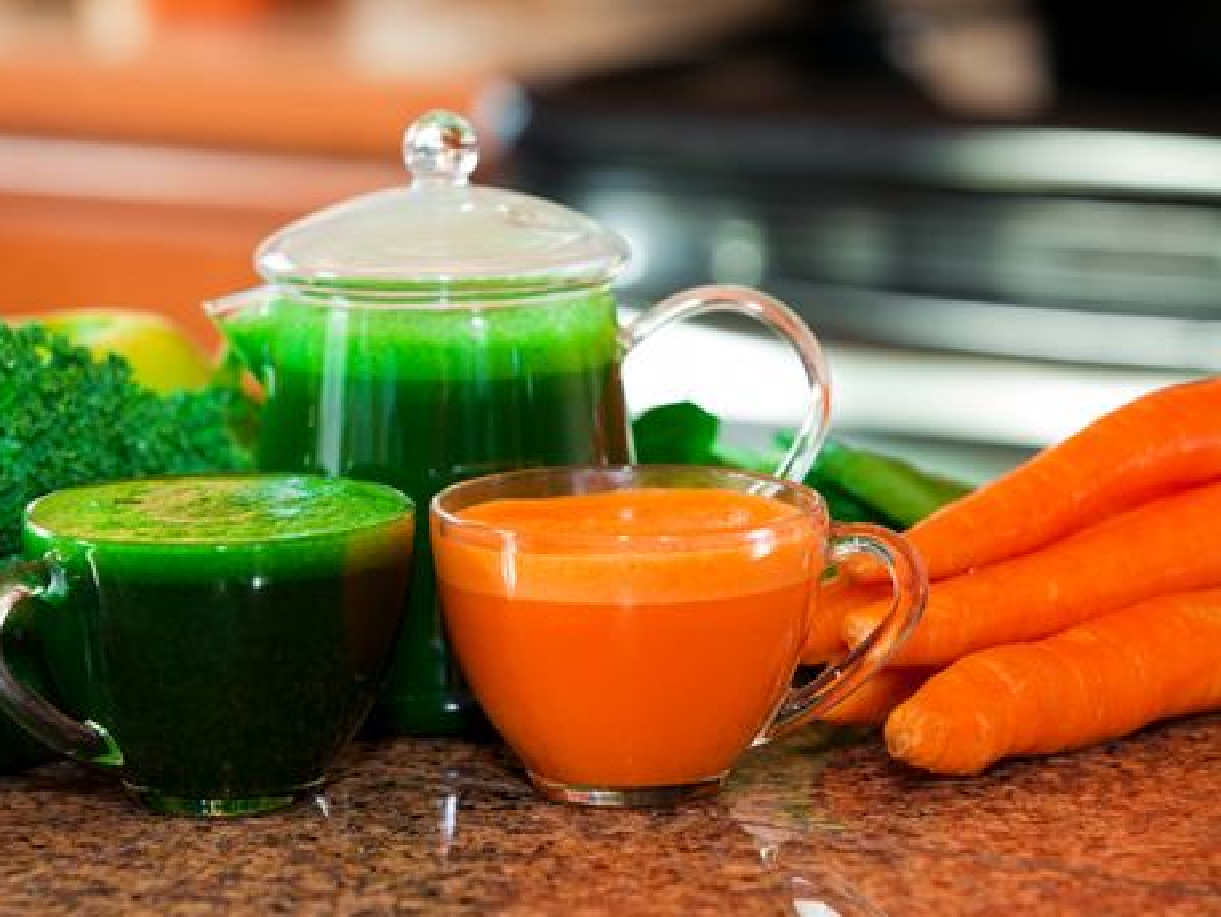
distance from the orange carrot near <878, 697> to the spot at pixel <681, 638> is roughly 97 millimetres
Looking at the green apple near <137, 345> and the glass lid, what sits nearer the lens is the glass lid.
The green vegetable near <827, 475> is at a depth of 1096 millimetres.
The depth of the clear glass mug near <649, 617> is 917 millimetres.
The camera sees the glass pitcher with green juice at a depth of 1001 millimetres.
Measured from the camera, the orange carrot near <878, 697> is 998 millimetres away.
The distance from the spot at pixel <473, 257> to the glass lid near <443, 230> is 14 millimetres.
